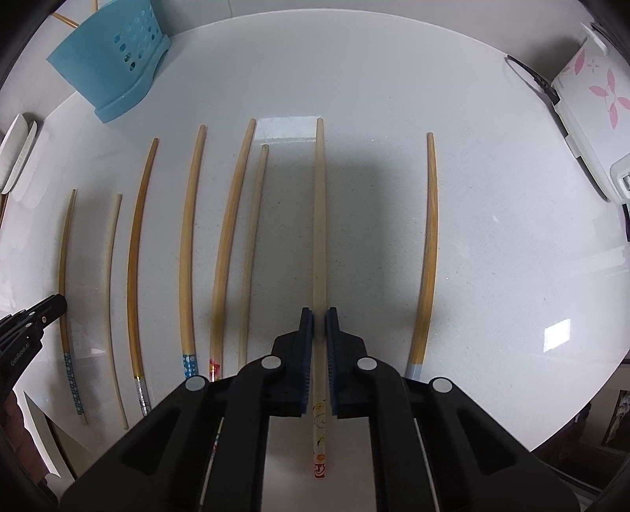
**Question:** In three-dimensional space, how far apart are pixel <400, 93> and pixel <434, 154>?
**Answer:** 0.067 m.

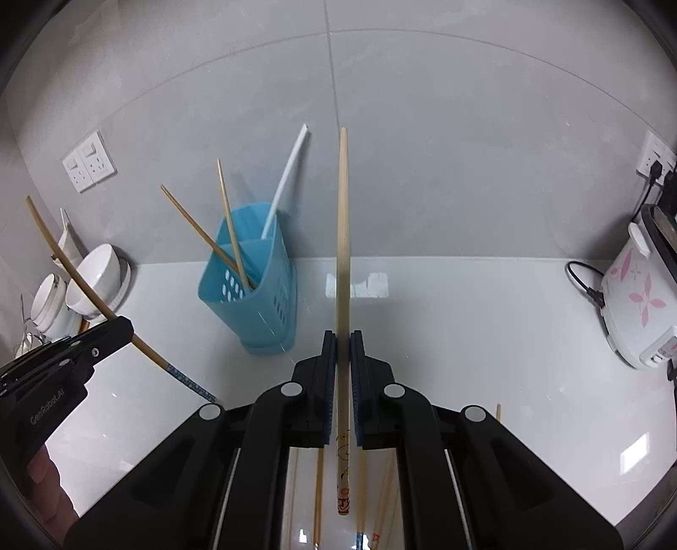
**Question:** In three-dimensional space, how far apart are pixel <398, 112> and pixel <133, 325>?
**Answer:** 0.555 m.

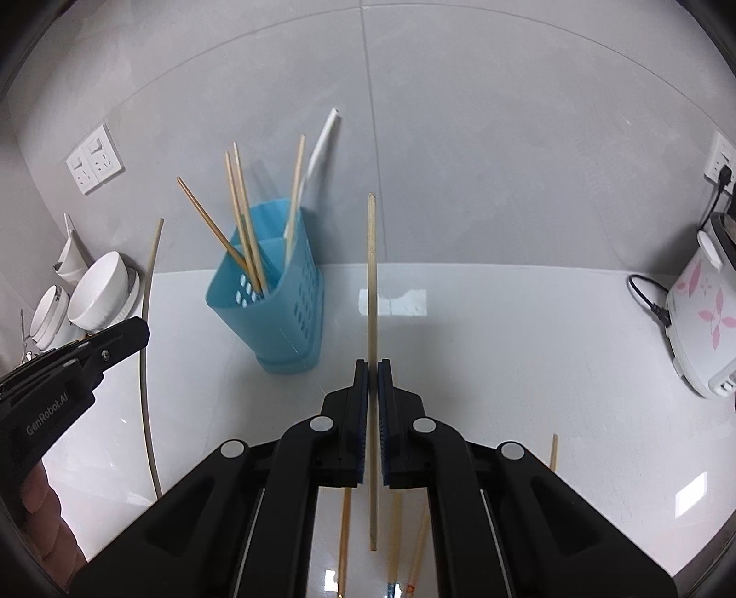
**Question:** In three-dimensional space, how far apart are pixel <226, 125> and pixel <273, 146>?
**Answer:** 0.065 m.

